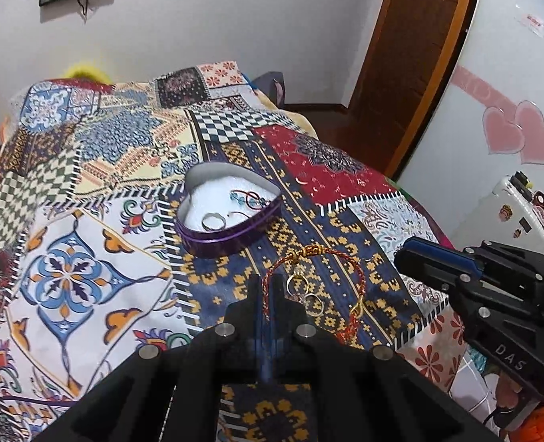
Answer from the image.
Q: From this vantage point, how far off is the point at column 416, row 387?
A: 4.8 centimetres or so.
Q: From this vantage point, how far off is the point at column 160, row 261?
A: 19.9 centimetres or so.
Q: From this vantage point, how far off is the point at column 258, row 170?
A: 29.4 centimetres or so.
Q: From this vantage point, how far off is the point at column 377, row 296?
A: 19.8 centimetres or so.
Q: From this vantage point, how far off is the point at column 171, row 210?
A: 24.0 centimetres or so.
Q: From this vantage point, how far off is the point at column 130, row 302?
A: 15.7 centimetres or so.
